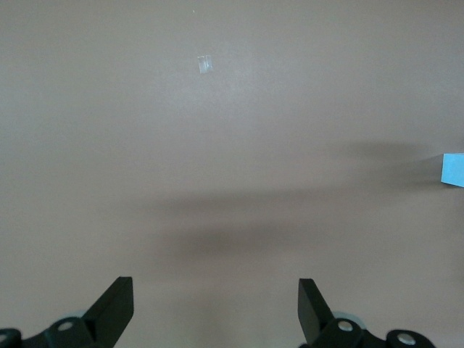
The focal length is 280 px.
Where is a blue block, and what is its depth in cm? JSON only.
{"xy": [453, 161], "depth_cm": 53.7}
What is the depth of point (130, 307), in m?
0.15
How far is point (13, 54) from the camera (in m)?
0.50
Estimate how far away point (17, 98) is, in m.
0.51
